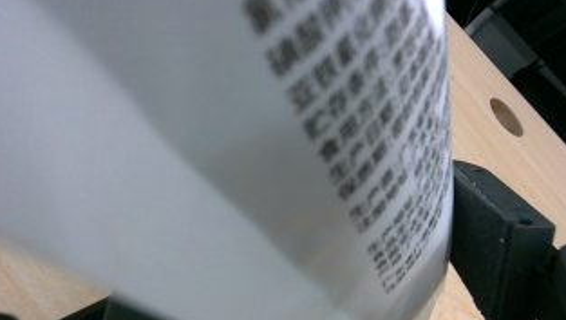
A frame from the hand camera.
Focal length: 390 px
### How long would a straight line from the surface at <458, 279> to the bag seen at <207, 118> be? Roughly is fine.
23 centimetres.

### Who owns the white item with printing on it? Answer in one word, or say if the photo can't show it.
Unknown

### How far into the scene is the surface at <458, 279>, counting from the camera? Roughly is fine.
23 centimetres.

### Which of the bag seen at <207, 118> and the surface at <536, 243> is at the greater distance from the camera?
The surface at <536, 243>.

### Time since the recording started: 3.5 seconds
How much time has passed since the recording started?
3.5 seconds

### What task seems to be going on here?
A gripper seems to be picking up or holding a white item with printed text.

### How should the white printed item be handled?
Grip it gently to avoid creasing it.

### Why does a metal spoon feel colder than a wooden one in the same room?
Metal conducts heat away from your hand faster than wood does.

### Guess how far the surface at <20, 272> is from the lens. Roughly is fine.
13 centimetres.

